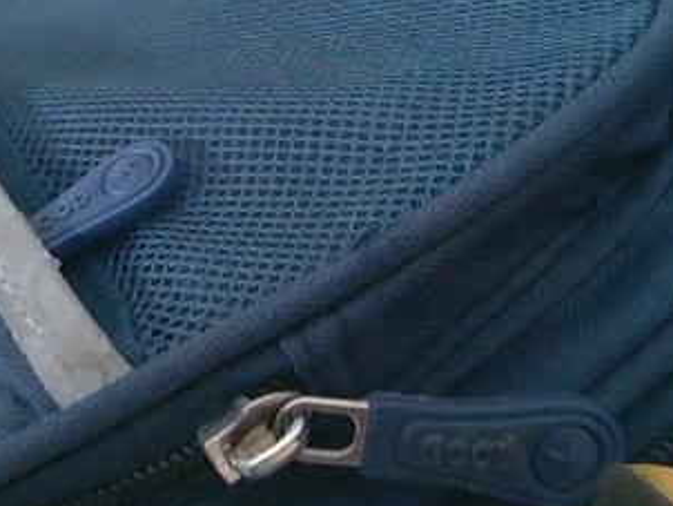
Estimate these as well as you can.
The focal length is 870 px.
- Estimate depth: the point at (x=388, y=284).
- The point at (x=388, y=284) has a depth from the camera of 11.8 centimetres.
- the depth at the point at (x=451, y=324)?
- The z-distance from the camera to the point at (x=451, y=324) is 13.0 centimetres.
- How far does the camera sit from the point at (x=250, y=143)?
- The point at (x=250, y=143) appears at a camera distance of 13.9 centimetres.
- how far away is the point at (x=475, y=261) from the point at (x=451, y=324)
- The real-world distance between the point at (x=451, y=324) and the point at (x=475, y=261) is approximately 1.0 centimetres.
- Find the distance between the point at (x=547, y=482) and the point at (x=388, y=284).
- The distance from the point at (x=547, y=482) to the point at (x=388, y=284) is 3.2 centimetres.
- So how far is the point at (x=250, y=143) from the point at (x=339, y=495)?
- The distance of the point at (x=250, y=143) from the point at (x=339, y=495) is about 5.5 centimetres.
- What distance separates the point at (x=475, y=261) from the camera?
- The point at (x=475, y=261) is at a depth of 12.5 centimetres.
